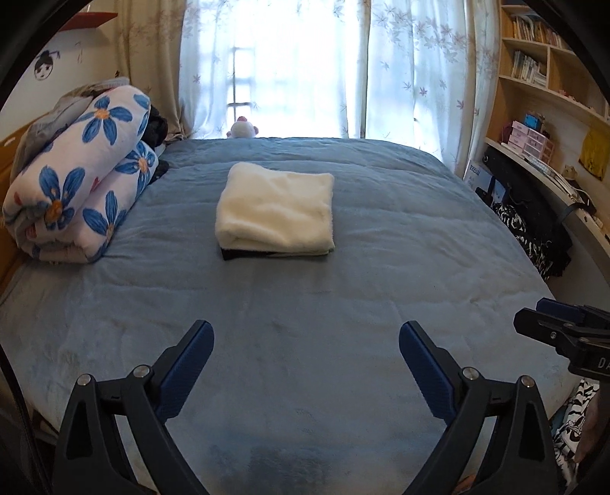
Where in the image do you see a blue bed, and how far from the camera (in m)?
<381, 274>, 0.52 m

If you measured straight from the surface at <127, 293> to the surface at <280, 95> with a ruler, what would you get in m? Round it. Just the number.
1.25

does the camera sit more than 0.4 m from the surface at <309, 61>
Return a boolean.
true

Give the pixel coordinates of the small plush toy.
<242, 128>

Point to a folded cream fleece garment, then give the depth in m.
<275, 208>, 0.55 m

